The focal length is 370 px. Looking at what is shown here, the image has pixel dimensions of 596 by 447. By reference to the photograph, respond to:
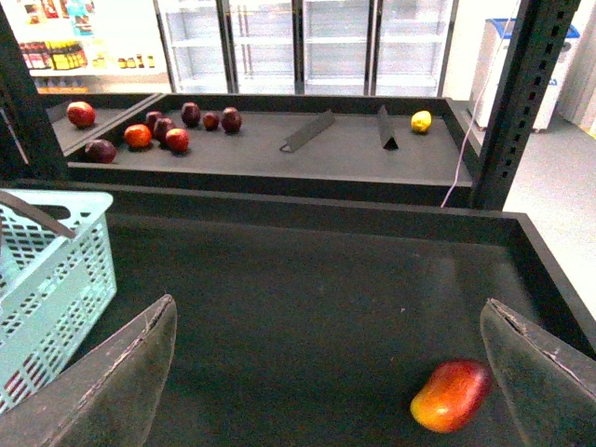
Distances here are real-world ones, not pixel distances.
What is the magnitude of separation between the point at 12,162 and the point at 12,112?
136 millimetres

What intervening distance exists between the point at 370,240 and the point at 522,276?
29.6 cm

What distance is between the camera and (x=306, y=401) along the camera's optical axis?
1.637ft

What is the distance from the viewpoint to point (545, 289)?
24.33 inches

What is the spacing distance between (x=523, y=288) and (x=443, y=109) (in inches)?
36.96

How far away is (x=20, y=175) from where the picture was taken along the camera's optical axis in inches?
36.87

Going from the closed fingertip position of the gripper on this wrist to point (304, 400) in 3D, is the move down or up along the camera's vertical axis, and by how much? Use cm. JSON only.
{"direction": "down", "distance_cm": 21.2}

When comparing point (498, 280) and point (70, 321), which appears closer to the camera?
point (70, 321)

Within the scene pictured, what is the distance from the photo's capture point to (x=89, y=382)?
0.066 metres

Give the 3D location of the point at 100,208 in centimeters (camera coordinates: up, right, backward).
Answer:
(3.0, -30.0, -55.7)

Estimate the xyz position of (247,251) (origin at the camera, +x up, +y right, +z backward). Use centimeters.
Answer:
(-5.0, -10.7, -77.8)

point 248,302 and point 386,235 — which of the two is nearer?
point 248,302

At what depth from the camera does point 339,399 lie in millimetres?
499

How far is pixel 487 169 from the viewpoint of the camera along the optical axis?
0.756 metres

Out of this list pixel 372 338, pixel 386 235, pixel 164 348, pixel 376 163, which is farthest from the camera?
pixel 376 163

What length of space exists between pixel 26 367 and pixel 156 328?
497 mm

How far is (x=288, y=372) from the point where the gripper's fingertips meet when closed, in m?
0.476

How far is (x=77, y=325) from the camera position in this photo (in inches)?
21.58

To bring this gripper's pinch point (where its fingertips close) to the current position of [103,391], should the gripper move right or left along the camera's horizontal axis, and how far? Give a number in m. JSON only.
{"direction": "left", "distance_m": 0.044}

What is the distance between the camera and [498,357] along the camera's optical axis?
0.095 m

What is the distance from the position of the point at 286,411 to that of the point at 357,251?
14.55 inches

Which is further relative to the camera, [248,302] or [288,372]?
[248,302]

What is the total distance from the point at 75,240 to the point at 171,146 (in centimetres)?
75.2

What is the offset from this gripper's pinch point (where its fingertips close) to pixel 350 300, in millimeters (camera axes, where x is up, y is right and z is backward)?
(-105, 85, -556)

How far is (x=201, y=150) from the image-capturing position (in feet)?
3.961

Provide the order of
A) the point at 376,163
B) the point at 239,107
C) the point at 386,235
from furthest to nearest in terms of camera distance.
the point at 239,107 → the point at 376,163 → the point at 386,235

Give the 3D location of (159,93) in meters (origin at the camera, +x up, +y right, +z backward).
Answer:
(0.573, -0.590, -1.570)
